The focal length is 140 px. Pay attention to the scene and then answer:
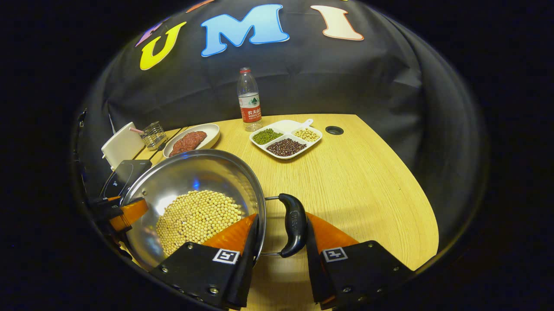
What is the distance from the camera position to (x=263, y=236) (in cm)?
10.3

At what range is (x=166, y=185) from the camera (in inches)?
8.10

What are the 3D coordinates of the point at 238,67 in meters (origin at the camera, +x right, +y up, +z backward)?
(-0.143, 0.373, -0.380)

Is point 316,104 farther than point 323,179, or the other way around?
point 316,104

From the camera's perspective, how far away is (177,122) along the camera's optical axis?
0.523 meters

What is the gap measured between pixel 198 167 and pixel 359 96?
1.863 feet

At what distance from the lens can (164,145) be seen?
39.3cm

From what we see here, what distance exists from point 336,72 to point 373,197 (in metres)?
0.457

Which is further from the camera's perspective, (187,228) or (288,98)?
(288,98)

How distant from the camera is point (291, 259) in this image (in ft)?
0.440

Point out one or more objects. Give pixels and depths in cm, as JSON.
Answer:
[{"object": "light wooden worktop", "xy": [368, 185], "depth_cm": 21.5}]

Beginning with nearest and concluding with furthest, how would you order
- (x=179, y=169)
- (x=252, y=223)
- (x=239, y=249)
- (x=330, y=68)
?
1. (x=239, y=249)
2. (x=252, y=223)
3. (x=179, y=169)
4. (x=330, y=68)

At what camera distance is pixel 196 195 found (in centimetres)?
21.6

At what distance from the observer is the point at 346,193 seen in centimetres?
21.2

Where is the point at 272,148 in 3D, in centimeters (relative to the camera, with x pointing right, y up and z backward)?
(-1.3, 2.8, -32.0)

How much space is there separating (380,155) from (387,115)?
0.979 feet

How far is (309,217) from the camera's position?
0.411 ft

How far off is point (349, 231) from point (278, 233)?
10.5 centimetres
